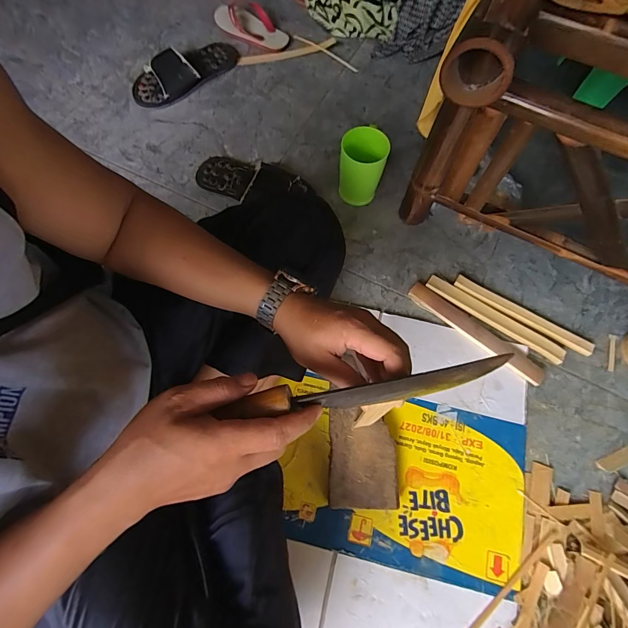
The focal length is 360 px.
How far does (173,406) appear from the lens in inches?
10.62

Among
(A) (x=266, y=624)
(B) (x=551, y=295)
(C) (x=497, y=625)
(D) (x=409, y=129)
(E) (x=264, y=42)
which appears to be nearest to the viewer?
(A) (x=266, y=624)

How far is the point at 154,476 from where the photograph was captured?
254 mm

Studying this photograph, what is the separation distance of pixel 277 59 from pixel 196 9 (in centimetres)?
28.1

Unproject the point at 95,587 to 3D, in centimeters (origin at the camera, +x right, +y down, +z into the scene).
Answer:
(-23.2, 29.0, 38.1)

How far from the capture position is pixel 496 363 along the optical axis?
0.962 ft

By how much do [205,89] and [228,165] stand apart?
0.816 feet

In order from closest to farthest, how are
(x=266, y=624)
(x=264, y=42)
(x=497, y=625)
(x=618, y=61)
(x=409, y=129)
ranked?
(x=266, y=624), (x=618, y=61), (x=497, y=625), (x=409, y=129), (x=264, y=42)

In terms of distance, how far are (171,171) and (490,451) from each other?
841 mm

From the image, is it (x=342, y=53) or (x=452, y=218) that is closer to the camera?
(x=452, y=218)

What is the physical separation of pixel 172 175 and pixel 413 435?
72.5 cm

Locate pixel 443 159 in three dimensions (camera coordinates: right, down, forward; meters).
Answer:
(0.213, -0.254, 0.591)

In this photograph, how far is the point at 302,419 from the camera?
0.927 ft

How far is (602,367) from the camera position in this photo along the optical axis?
663mm

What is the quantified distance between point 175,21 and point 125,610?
1.273 metres

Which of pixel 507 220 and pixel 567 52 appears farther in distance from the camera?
pixel 507 220

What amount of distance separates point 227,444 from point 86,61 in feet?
3.611

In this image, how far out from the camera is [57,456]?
12.85 inches

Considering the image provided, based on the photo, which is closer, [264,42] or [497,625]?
[497,625]

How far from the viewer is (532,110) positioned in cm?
47.1

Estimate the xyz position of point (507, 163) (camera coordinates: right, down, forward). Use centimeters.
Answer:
(29.7, -23.1, 55.1)

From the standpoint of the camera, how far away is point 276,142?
840 mm

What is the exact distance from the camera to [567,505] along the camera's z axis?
1.894 ft
